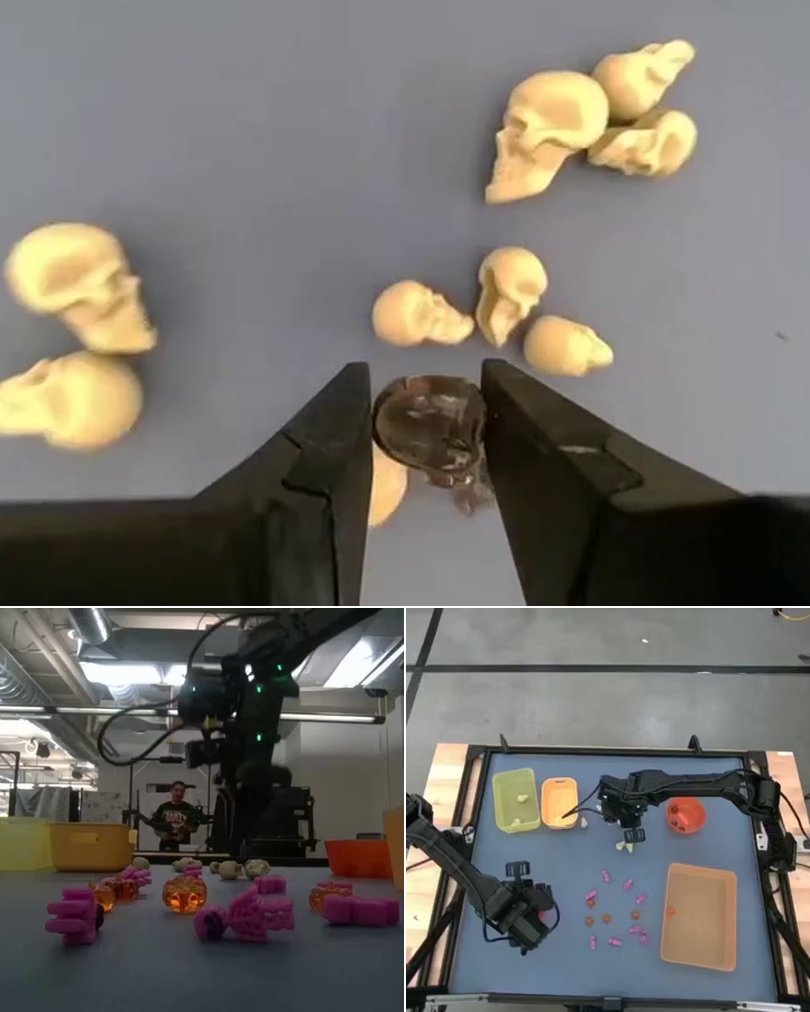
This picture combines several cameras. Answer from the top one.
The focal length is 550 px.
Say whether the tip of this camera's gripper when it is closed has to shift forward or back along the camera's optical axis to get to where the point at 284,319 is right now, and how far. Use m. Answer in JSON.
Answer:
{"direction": "forward", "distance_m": 0.026}

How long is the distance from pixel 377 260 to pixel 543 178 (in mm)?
44

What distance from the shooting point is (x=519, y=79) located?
0.136 metres

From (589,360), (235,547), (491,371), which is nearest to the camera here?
(235,547)

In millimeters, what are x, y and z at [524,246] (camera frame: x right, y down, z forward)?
(31, -15, 144)

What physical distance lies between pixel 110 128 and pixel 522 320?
111 millimetres

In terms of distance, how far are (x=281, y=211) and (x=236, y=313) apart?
0.090 feet

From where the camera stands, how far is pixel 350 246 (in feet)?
0.445

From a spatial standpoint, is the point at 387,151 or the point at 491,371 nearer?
the point at 491,371

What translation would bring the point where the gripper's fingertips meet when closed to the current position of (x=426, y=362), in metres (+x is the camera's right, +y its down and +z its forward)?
(0.002, -0.003, 0.035)

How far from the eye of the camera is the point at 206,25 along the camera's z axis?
120 mm

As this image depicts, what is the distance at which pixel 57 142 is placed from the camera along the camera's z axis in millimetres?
119

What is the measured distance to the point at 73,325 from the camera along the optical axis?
0.374 ft

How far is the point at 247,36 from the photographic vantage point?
12.2 centimetres

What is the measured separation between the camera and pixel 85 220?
0.122 metres

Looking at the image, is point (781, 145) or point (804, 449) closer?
point (781, 145)

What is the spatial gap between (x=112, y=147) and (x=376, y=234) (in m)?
0.064

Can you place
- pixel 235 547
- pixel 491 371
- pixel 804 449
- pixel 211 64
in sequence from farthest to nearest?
pixel 804 449, pixel 211 64, pixel 491 371, pixel 235 547

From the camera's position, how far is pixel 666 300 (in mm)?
155

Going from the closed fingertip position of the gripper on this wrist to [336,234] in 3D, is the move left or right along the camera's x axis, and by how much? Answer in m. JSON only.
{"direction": "left", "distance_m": 0.021}

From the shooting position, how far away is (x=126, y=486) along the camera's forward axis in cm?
13.6

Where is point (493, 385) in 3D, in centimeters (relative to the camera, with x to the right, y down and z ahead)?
(1.5, 1.4, 9.6)

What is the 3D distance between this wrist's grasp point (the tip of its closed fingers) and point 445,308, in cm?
3.1

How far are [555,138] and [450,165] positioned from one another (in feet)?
0.086

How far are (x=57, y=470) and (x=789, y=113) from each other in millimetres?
213

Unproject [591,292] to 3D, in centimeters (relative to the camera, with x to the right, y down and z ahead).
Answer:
(5.0, -0.3, 15.0)
